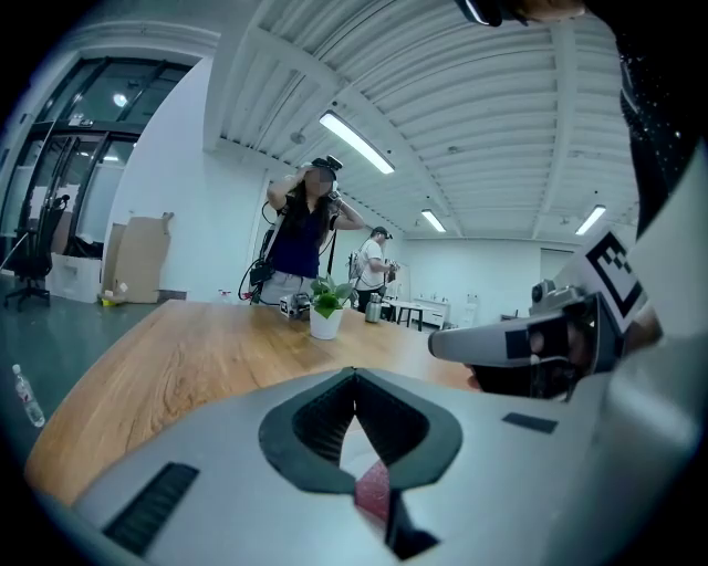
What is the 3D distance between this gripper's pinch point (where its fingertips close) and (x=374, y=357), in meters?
0.333

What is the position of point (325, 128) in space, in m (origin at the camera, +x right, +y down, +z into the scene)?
(-0.356, -2.057, 1.737)

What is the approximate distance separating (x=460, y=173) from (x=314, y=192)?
2604mm

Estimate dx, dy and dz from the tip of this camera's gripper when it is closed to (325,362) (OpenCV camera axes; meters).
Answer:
(-0.067, 0.122, 0.236)

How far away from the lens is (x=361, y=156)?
2.248m

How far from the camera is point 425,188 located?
2.729 meters

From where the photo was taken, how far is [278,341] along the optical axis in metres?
0.406

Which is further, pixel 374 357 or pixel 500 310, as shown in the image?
pixel 500 310

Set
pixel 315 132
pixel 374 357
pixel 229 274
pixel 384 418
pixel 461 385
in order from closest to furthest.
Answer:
pixel 384 418
pixel 461 385
pixel 374 357
pixel 315 132
pixel 229 274

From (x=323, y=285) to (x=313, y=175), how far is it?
0.634 meters

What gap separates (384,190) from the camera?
3131mm

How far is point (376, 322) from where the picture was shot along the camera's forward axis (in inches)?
32.15

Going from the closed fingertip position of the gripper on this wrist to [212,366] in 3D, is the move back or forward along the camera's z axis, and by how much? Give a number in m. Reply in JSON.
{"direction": "forward", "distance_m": 0.117}

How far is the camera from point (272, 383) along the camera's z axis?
23.6 centimetres

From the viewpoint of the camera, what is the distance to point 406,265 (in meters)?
4.958

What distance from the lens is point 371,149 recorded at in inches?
65.92

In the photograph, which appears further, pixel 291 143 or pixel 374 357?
pixel 291 143

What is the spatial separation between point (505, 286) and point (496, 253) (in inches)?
34.17

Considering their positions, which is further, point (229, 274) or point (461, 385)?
point (229, 274)

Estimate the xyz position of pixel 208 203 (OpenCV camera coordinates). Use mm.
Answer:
(-2164, -1190, 1904)

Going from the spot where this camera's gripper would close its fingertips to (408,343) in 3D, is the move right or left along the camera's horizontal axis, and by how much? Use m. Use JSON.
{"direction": "right", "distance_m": 0.193}

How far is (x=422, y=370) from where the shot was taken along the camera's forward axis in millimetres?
356

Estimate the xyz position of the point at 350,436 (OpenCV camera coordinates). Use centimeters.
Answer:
(-0.3, 17.8, 15.2)

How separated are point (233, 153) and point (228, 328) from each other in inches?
124.08

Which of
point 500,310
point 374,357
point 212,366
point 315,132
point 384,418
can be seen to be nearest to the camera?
point 384,418

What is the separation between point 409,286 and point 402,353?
474.1 centimetres

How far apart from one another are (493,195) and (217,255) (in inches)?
186.45
